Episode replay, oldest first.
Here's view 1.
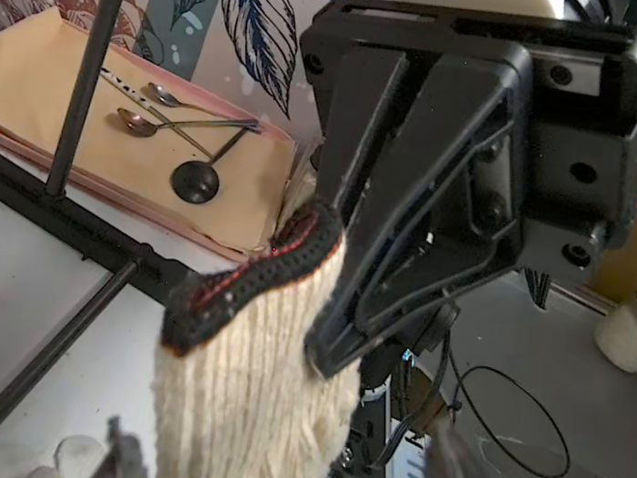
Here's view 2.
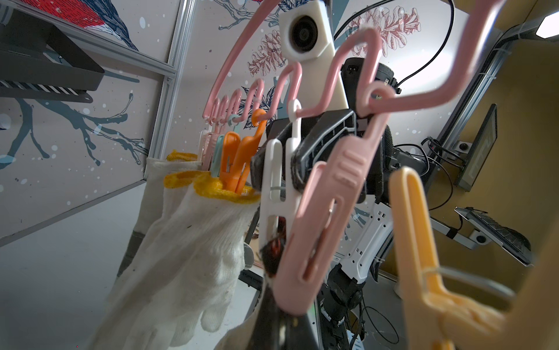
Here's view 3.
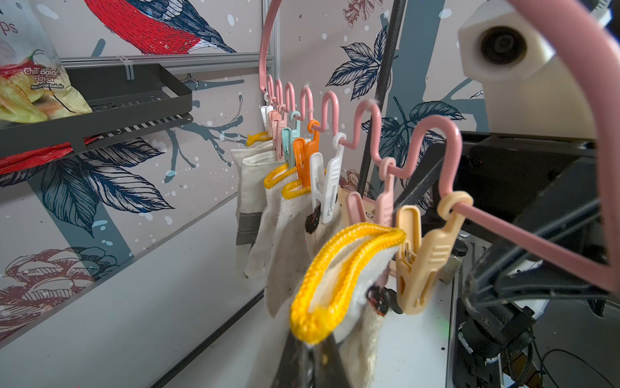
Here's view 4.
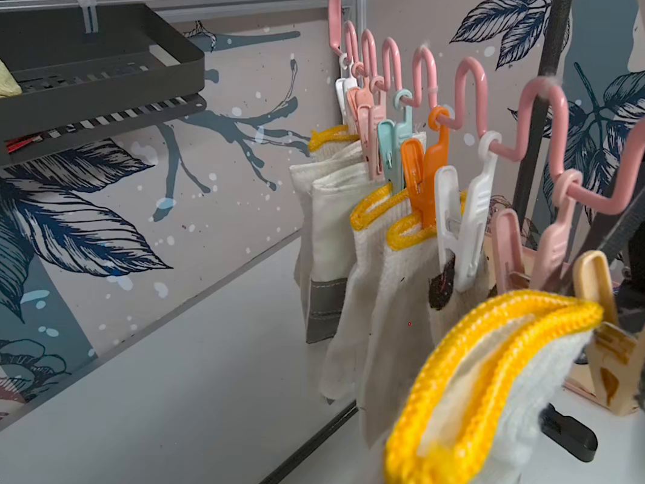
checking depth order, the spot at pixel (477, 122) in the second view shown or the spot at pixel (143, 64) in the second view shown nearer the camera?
The spot at pixel (143, 64) in the second view shown
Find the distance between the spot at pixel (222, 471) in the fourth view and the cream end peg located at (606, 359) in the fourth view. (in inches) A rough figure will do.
19 inches
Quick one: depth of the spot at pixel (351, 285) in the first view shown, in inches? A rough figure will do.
6 inches
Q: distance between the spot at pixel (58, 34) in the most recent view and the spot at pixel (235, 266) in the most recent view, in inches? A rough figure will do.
18 inches
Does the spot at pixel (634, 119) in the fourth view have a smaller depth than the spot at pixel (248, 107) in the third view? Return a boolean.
True
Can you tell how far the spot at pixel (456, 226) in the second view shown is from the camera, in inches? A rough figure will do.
29 inches
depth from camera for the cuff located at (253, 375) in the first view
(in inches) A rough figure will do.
5 inches
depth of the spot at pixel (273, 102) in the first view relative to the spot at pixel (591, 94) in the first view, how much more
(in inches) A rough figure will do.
25 inches
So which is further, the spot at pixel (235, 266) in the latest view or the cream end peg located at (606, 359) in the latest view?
The spot at pixel (235, 266) in the latest view
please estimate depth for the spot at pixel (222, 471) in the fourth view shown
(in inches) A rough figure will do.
20 inches
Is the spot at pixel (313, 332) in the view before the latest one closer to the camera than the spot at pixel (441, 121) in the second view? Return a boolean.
True
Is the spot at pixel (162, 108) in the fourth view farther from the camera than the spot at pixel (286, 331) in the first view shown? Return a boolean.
True
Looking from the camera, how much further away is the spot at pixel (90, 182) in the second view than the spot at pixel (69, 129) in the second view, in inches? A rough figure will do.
4 inches
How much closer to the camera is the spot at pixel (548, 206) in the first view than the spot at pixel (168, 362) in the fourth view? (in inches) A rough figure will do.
18 inches
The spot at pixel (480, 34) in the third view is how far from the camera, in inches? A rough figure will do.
4 inches
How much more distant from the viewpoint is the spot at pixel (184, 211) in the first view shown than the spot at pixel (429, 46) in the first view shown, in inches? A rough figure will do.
18 inches
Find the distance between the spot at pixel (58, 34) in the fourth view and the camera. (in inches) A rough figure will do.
19 inches
